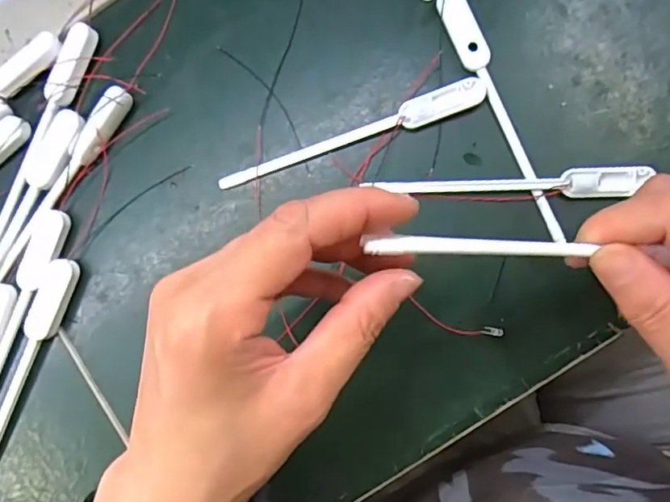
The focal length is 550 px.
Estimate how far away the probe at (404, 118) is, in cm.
29.1
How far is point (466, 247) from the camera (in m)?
0.200
